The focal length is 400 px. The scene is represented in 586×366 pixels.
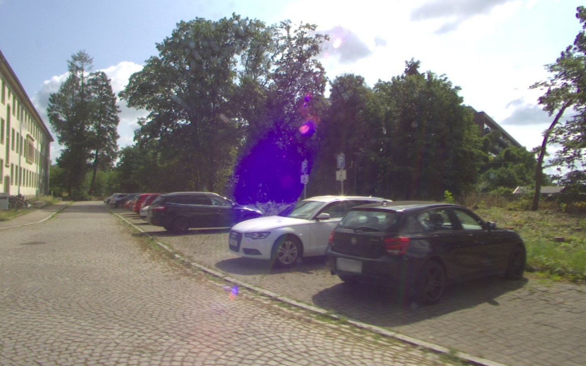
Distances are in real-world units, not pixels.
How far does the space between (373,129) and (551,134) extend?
69.1 ft

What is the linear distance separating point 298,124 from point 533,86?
2934 cm

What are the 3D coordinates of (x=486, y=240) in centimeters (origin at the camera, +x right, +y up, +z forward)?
(321, -93, 683)

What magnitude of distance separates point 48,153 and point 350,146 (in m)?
56.7

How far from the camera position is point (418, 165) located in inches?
2041

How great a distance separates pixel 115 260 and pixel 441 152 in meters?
44.3

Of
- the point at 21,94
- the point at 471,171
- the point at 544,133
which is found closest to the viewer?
the point at 544,133

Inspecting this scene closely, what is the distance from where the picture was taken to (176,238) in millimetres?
13311

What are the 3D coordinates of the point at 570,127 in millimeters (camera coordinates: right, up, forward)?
(23995, 4677, 36107)

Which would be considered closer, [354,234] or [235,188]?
[354,234]

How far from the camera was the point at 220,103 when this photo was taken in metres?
53.0

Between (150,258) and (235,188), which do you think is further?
(235,188)

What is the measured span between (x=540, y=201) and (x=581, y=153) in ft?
16.2

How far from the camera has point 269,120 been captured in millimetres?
45773

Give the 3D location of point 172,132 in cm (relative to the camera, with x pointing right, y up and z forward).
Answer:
(-1456, 589, 4697)

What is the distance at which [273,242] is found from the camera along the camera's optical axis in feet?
27.3

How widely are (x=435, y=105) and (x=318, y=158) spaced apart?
20.5 metres

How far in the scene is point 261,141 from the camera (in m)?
43.0

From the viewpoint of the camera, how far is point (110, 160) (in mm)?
75610

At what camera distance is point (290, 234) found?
8849 millimetres

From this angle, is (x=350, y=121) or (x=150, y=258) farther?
(x=350, y=121)

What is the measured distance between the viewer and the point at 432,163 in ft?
160

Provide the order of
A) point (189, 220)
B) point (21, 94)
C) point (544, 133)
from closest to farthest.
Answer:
1. point (189, 220)
2. point (544, 133)
3. point (21, 94)
